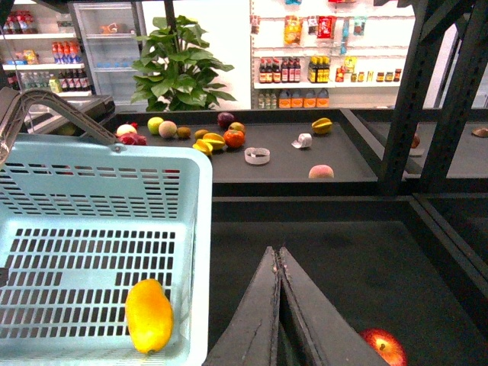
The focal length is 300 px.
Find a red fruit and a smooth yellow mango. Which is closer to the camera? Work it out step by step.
Red fruit: pixel (234, 139), depth ≈ 120.6 cm
Smooth yellow mango: pixel (148, 308), depth ≈ 41.9 cm
Compare the depths: 41.9 < 120.6
Closer to the camera: smooth yellow mango
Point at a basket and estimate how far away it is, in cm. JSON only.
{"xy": [99, 219], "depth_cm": 53.3}
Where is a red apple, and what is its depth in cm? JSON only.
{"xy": [378, 338], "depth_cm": 47.6}
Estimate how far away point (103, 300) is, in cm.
47.3
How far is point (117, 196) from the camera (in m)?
0.483
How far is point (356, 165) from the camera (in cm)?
109.4
